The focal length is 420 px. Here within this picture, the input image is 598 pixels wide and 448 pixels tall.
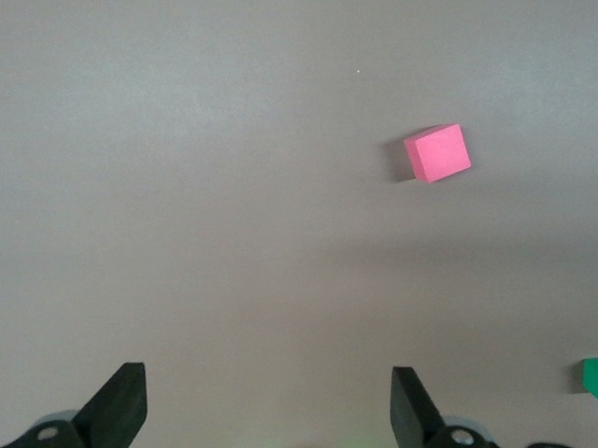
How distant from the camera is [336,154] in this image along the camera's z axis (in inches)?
23.70

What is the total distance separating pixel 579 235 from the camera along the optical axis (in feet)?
2.040

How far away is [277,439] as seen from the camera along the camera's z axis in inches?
27.75

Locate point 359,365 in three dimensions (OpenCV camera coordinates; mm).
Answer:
(97, 230, 672)

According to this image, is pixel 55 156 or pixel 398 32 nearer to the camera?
pixel 398 32

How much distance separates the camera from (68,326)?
665 mm

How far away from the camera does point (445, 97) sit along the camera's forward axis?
0.584 meters

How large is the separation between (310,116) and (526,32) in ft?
1.016

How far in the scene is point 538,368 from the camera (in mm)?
669

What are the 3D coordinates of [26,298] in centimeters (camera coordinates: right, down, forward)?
(-43.5, 12.0, 65.5)

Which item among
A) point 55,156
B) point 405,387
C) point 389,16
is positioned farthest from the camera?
point 55,156

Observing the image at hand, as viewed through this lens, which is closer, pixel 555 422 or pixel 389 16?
pixel 389 16

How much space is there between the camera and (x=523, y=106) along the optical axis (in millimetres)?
585

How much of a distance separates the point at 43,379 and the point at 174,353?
0.231 m

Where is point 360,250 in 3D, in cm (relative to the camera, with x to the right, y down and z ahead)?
(9.2, 4.0, 63.1)

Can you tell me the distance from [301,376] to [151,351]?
247 mm

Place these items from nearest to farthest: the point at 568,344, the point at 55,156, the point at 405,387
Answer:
the point at 405,387, the point at 55,156, the point at 568,344

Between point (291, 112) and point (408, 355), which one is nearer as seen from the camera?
point (291, 112)

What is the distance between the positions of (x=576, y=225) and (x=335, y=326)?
0.392 metres

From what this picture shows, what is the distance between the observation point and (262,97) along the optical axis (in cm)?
58.7

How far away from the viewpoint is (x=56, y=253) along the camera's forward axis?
0.638 meters

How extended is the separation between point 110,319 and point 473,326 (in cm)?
57.8

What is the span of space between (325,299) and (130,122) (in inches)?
15.36
